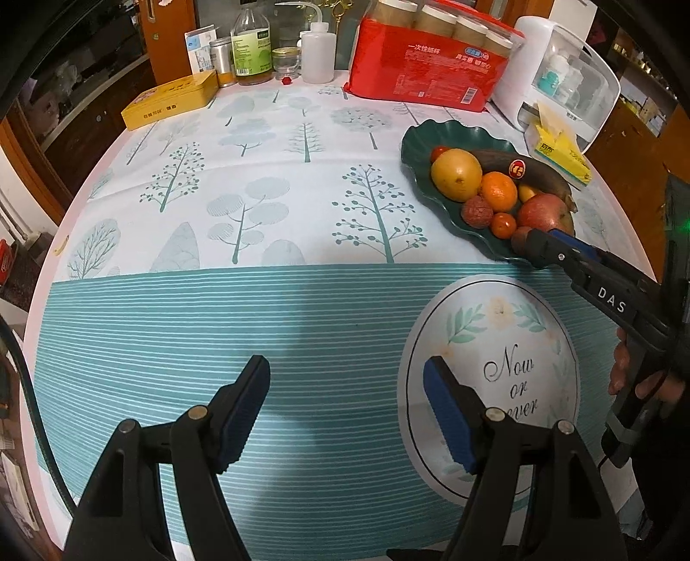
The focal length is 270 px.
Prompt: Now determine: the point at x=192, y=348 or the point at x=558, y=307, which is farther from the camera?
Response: point at x=558, y=307

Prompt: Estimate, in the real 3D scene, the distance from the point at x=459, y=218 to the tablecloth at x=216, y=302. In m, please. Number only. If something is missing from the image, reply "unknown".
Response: 0.225

